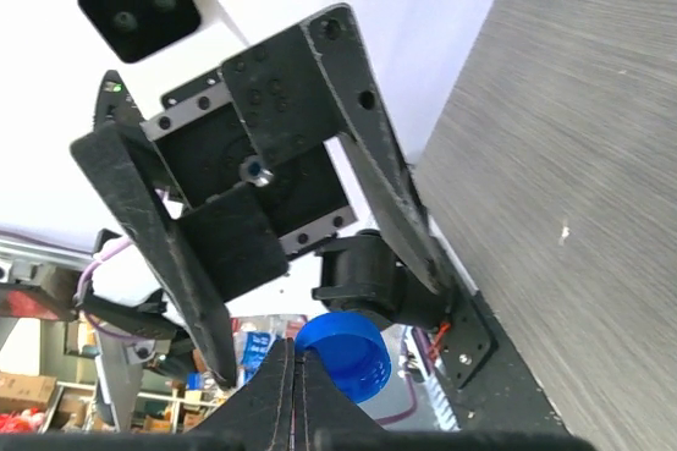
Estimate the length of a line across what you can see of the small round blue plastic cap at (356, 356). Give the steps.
True size ~ 2.8 cm
Edge pixels: (316, 318), (385, 384)
Size in the image = sqrt((385 - 316)**2 + (384 - 318)**2) = 95 px
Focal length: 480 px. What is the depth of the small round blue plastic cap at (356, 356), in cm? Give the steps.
Depth = focal length * true size / size in the image = 480 * 2.8 / 95 = 14.1 cm
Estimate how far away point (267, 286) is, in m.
0.485
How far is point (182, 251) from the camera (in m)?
0.193
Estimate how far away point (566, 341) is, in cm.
36.5
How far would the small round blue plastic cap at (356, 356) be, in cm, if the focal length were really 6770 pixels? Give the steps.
Depth = focal length * true size / size in the image = 6770 * 2.8 / 95 = 199.5 cm
